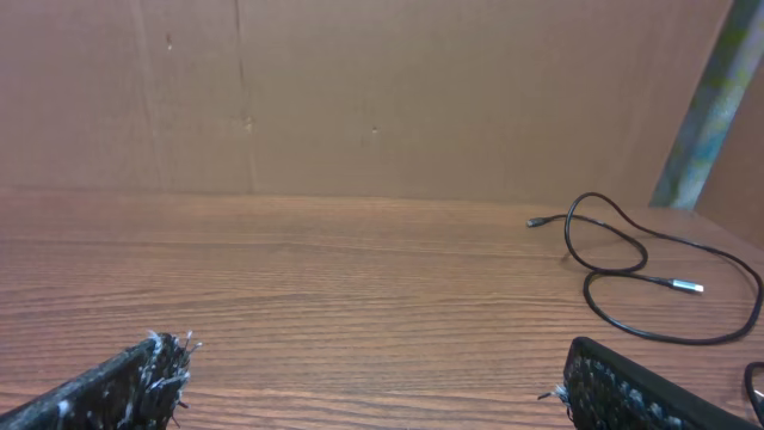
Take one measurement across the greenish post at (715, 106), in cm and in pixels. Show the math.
Real size ≈ 6.9 cm
Edges: (692, 96), (734, 114)
Size in pixels = sqrt((734 - 692)^2 + (114 - 96)^2) = 46 px
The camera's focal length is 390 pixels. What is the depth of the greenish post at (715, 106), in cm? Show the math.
Distance from the camera = focal length * real size / size in pixels = 390 * 6.9 / 46 = 58.5 cm
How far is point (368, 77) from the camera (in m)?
0.565
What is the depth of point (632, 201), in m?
0.655
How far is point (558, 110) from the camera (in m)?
0.588
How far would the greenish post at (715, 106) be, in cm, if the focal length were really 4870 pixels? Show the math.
Distance from the camera = focal length * real size / size in pixels = 4870 * 6.9 / 46 = 730.5 cm
